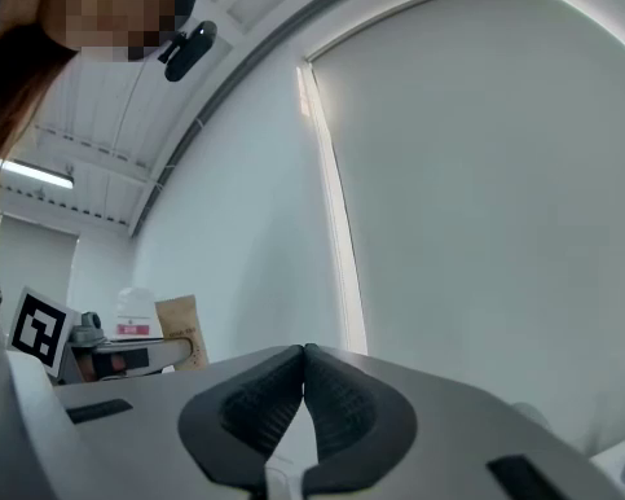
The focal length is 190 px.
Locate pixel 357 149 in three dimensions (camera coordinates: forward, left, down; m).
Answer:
(0.617, -0.157, -0.341)

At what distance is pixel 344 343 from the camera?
1.361 feet

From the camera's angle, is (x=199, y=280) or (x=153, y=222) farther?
(x=153, y=222)

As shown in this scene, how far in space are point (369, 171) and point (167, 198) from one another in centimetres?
194.7

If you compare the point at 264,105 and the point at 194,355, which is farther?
the point at 264,105

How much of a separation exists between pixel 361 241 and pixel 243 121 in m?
0.915

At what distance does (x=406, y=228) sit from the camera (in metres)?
0.475

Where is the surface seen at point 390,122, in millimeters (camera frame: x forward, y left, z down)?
(563, -263, -423)

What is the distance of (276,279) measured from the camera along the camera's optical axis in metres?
0.493

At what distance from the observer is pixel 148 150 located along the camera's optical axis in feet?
5.512

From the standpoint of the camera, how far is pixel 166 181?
194.8 cm

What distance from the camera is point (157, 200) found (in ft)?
6.878

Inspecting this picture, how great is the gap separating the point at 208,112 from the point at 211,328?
1.765 meters

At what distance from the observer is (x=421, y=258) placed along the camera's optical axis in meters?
0.439

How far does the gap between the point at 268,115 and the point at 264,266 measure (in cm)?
68.2

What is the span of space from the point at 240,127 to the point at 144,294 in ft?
3.734

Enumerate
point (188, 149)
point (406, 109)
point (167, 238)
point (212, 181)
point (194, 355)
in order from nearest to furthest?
1. point (194, 355)
2. point (406, 109)
3. point (212, 181)
4. point (167, 238)
5. point (188, 149)

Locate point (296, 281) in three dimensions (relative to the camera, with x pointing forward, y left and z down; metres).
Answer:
(0.453, 0.036, 0.075)

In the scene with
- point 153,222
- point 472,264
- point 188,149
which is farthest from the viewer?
point 153,222

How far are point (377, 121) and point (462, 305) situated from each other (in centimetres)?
61.9

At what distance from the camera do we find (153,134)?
1510 mm

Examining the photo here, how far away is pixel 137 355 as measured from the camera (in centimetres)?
13.6

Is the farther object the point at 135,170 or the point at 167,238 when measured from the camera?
the point at 135,170
